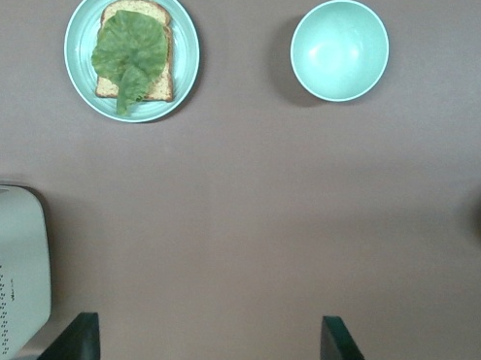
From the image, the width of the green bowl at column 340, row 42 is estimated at 134 mm.
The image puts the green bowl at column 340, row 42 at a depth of 552 mm.
